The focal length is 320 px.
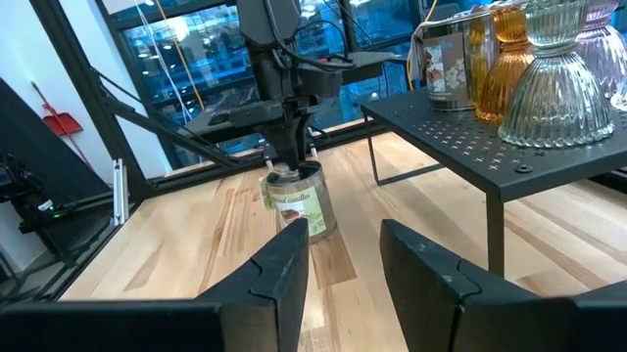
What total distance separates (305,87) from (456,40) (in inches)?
6.92

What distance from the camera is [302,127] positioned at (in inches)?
17.53

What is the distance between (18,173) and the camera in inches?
27.24

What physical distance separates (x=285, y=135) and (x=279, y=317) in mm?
362

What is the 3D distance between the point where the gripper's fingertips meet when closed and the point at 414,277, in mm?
35

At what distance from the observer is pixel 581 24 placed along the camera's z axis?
19.5 cm

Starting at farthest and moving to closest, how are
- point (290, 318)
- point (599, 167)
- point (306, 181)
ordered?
point (306, 181) > point (599, 167) > point (290, 318)

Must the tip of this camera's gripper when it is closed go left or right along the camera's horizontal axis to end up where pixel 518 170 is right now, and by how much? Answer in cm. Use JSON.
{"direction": "right", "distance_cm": 11.1}

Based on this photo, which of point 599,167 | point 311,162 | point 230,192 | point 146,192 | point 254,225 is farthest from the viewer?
point 146,192

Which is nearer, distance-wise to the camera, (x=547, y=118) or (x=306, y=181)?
(x=547, y=118)

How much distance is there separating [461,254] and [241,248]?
28.2cm

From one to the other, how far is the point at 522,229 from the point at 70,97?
3419 mm

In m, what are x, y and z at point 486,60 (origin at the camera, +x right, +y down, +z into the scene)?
(0.156, -0.110, 0.296)

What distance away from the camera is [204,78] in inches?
127.55

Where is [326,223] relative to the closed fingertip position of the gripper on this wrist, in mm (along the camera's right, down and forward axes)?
(-2, 42, 308)

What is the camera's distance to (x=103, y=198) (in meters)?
0.736

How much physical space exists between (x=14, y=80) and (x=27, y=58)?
0.223 m

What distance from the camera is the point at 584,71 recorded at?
20.3 centimetres

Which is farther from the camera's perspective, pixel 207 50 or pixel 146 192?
pixel 207 50

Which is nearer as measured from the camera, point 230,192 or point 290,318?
point 290,318

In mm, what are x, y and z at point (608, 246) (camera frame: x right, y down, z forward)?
(267, 64, 291)

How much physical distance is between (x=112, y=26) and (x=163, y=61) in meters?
0.519

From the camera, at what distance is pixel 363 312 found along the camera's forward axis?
294 millimetres

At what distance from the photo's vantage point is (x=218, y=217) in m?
0.553

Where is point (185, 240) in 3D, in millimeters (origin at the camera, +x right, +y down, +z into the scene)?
(-216, 101, 508)

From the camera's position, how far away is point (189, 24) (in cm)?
304.9

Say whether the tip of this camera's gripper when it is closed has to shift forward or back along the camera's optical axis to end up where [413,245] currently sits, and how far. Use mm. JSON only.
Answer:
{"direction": "back", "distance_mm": 27}
